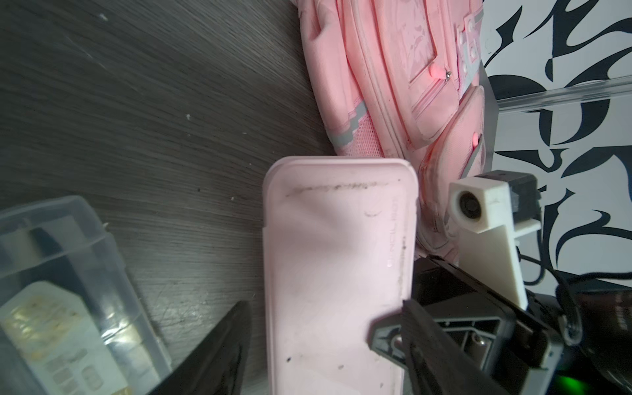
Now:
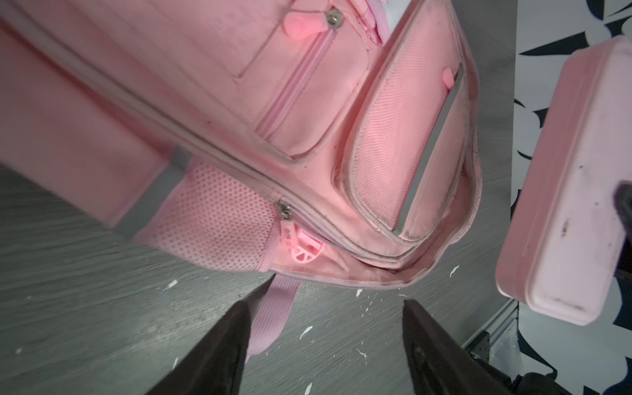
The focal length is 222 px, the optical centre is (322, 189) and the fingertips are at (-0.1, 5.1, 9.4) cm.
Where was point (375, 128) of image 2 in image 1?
[450, 145]
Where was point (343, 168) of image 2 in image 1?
[432, 161]
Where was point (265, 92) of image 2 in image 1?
[416, 96]
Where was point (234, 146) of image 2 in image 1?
[397, 117]
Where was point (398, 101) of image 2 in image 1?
[460, 137]
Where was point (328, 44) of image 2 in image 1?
[441, 87]
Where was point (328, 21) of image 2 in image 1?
[446, 75]
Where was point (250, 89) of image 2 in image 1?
[412, 91]
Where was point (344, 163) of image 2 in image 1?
[434, 158]
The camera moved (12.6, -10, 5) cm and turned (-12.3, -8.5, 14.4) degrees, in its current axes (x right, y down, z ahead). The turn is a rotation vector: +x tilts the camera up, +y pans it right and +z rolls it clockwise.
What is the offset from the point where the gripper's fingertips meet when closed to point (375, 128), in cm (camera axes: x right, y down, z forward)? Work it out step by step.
In image 1: (450, 145)
Lens distortion: small
With the camera's turn undone = (450, 145) rotated by (12.3, 8.5, -14.4) degrees = (488, 42)
Parallax in x = 488 - 375 = 113 px
Pixels from centre = 488 - 322 = 166 px
Depth = (focal length × move right - pixels from centre × move ahead) / parallax = (222 × 12.6 - 166 × 5) / 113 = (2797.2 - 830) / 113 = 1967.2 / 113 = 17.4 cm
Right of the camera ≈ 4.2 cm
Down from the camera ≈ -4.5 cm
Offset = (right, down, depth) - fingertips = (4.2, -4.5, 17.4) - (-0.1, 5.1, 9.4) = (4.3, -9.6, 8.0) cm
Between the fingers? no
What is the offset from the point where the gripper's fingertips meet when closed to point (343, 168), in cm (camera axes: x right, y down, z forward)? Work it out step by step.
In image 1: (432, 161)
Lens distortion: small
With the camera's turn undone = (432, 161) rotated by (12.3, 8.5, -14.4) degrees = (467, 69)
Parallax in x = 467 - 343 = 124 px
Pixels from centre = 467 - 322 = 145 px
Depth = (focal length × move right - pixels from centre × move ahead) / parallax = (222 × 12.6 - 145 × 5) / 124 = (2797.2 - 725) / 124 = 2072.2 / 124 = 16.7 cm
Right of the camera = (x - centre x) × depth / focal length = (343 - 322) × 16.7 / 222 = 1.6 cm
Down from the camera = (y - centre y) × depth / focal length = (168 - 189) × 16.7 / 222 = -1.6 cm
Offset = (right, down, depth) - fingertips = (1.6, -1.6, 16.7) - (-0.1, 5.1, 9.4) = (1.7, -6.7, 7.3) cm
Between the fingers? no
